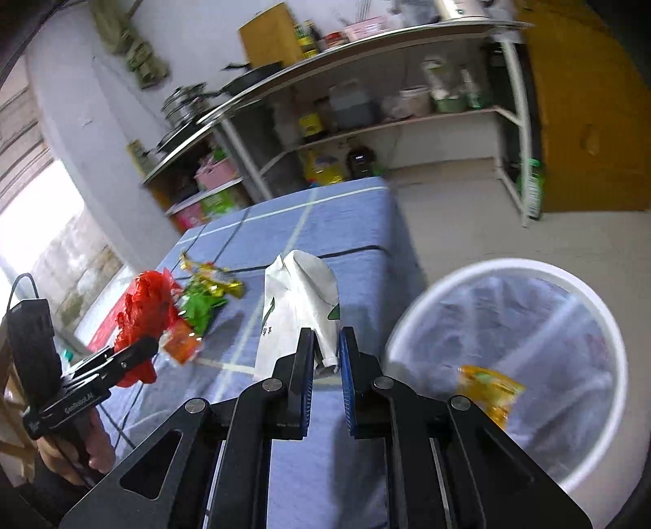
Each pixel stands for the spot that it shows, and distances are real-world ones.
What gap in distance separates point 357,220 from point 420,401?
0.30m

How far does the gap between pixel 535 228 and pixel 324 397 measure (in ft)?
3.18

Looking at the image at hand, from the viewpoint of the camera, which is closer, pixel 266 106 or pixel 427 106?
pixel 427 106

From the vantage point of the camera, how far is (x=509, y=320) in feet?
0.78

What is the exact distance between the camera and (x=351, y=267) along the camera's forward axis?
279 mm

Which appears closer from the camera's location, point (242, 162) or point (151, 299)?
point (151, 299)

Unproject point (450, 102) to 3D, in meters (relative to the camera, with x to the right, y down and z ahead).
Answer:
(0.479, -0.652, 0.697)

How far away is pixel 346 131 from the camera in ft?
3.12

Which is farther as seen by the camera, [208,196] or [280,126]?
[208,196]

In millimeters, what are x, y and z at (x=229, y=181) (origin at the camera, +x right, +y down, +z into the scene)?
(-398, -390, 956)

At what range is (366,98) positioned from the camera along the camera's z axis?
0.82 metres

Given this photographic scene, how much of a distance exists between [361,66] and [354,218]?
95.4 cm

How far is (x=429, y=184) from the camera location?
1.13 metres

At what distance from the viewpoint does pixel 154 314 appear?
0.571 feet

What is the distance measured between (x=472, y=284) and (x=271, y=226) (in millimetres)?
337

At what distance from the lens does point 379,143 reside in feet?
3.52

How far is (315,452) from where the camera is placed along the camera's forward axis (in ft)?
0.50
